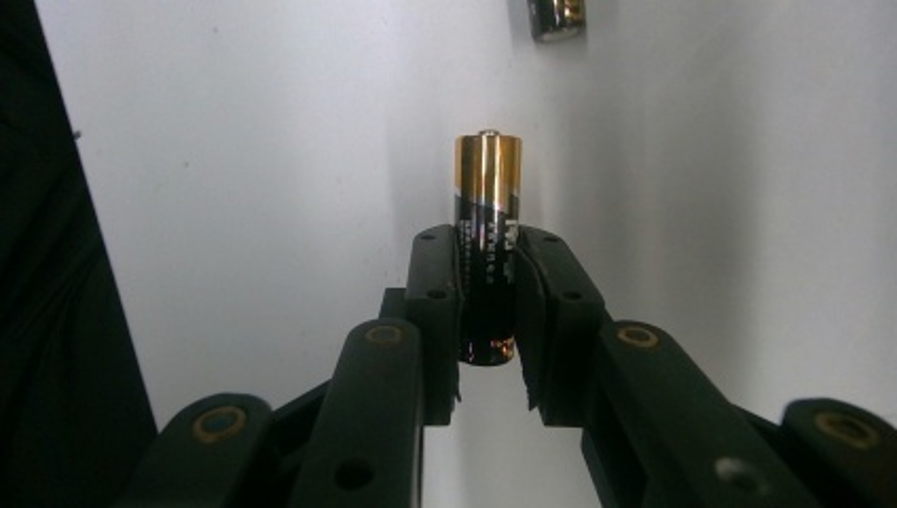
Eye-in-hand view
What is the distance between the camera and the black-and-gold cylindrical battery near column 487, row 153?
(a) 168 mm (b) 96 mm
(b) 96 mm

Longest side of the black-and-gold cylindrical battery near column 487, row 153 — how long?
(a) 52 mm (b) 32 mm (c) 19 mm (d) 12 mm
(a) 52 mm

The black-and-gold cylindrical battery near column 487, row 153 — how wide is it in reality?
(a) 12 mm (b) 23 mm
(a) 12 mm

